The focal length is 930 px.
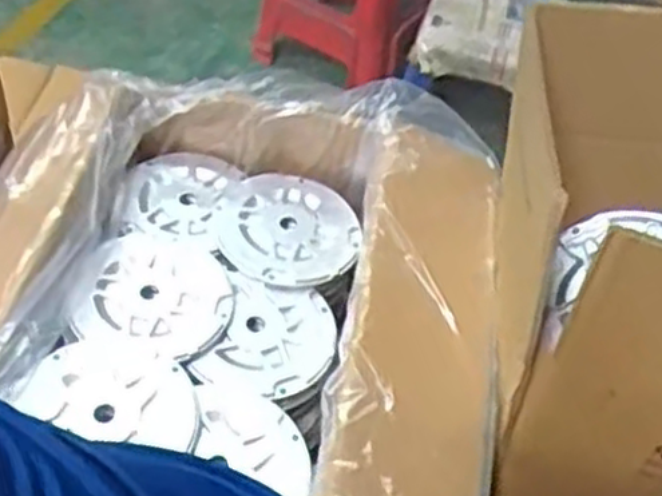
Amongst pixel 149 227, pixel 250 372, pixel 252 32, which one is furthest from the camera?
pixel 252 32

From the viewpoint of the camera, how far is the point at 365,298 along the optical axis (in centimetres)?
72.6

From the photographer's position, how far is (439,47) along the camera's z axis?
1693 millimetres

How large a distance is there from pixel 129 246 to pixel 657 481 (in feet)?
1.51

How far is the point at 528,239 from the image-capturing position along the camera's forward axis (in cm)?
80.1

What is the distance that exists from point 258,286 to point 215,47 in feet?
4.56

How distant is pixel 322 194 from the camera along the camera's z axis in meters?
0.88

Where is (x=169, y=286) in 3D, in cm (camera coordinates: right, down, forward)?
(-13.8, 3.3, 79.2)

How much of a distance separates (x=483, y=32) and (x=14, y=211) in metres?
1.11

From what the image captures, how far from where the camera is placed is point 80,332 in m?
0.73

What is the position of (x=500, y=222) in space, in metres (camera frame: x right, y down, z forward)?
(0.145, -0.022, 0.805)

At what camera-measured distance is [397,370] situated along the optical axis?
26.94 inches

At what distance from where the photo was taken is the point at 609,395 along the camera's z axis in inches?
24.83

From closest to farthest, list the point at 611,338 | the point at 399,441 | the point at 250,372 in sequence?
the point at 611,338 < the point at 399,441 < the point at 250,372

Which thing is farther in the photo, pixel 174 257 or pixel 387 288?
pixel 174 257

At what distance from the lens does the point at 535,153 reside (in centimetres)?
76.3

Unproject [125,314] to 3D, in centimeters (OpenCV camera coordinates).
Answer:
(-17.1, 5.5, 76.9)

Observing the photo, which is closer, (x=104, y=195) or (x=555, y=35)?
(x=555, y=35)

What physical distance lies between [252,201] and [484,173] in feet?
0.70

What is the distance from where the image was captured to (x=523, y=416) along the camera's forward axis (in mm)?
678

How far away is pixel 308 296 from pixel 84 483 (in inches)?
22.67
